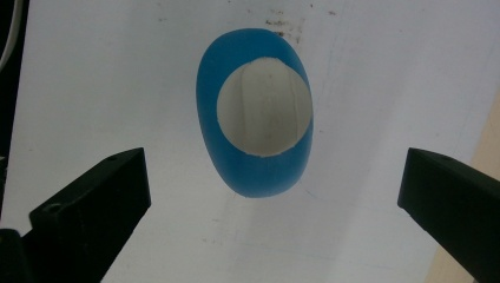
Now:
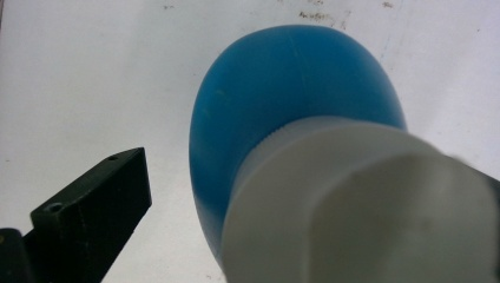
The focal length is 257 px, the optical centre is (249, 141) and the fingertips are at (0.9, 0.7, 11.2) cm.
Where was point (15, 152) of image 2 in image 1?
[36, 142]
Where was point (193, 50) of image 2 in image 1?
[184, 52]
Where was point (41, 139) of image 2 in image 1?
[59, 130]
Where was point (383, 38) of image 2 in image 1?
[331, 38]
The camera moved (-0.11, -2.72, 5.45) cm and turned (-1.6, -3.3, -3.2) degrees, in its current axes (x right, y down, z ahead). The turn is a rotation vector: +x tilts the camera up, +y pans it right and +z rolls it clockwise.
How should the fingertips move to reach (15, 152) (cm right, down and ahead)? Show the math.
Same point in image 1: (36, 142)
Lens distortion: small
Corrected for the turn = (36, 142) rotated by (1.6, 3.3, 3.2) degrees = (60, 124)
Disparity in x = 60 - 15 = 45 px
Pixels from centre = 60 - 249 = -189 px
Depth = (focal length × move right - pixels from centre × move ahead) / disparity = (257 × (-0.11) - (-189) × 5.45) / 45 = (-28.27 - (-1030.05)) / 45 = 1001.78 / 45 = 22.3 cm
Right of the camera ≈ -20.5 cm
Down from the camera ≈ 1.0 cm
Offset = (right, down, depth) - fingertips = (-20.5, 1.0, 22.3) - (0.9, 0.7, 11.2) = (-21.4, 0.3, 11.1) cm
Between the fingers? no
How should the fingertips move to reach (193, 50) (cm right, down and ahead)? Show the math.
Same point in image 1: (184, 52)
Lens distortion: small
Corrected for the turn = (184, 52) rotated by (1.6, 3.3, 3.2) degrees = (204, 42)
Disparity in x = 204 - 193 = 11 px
Pixels from centre = 204 - 249 = -45 px
Depth = (focal length × move right - pixels from centre × move ahead) / disparity = (257 × (-0.11) - (-45) × 5.45) / 11 = (-28.27 - (-245.25)) / 11 = 216.98 / 11 = 19.7 cm
Right of the camera = (x - centre x) × depth / focal length = (193 - 249) × 19.7 / 257 = -4.3 cm
Down from the camera = (y - centre y) × depth / focal length = (50 - 141) × 19.7 / 257 = -7.0 cm
Offset = (right, down, depth) - fingertips = (-4.3, -7.0, 19.7) - (0.9, 0.7, 11.2) = (-5.2, -7.7, 8.5) cm
Between the fingers? no
